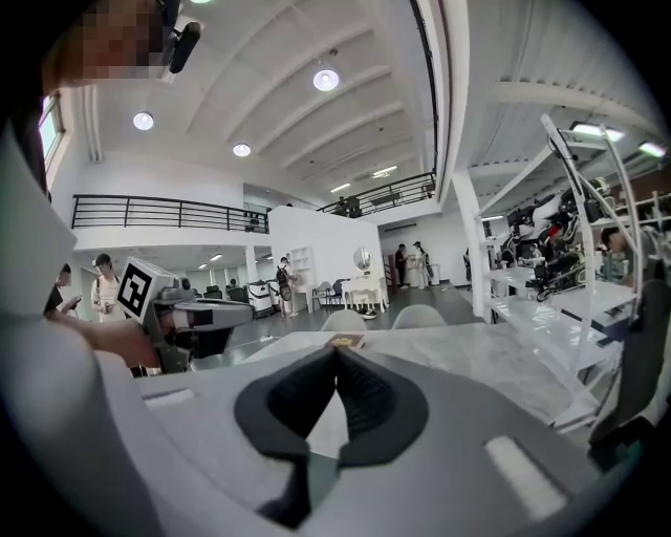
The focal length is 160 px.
1. Estimate how far the surface at (234,242) lies from the surface at (276,128) in the physical scene. Round it.
4.4 m.
2. the camera and the surface at (257,234) more than 2.9 m apart?
Yes.
3. Does the gap between the lens and the surface at (192,248) exceed 2 m?
Yes.
4. How much distance separates the camera from the surface at (462,195)? Round it.
2.0 m.
5. Say the depth of the surface at (234,242). Round it.
4.7 m.
6. From the camera's viewpoint, is the surface at (334,187) closer in than the surface at (399,270)?
No.
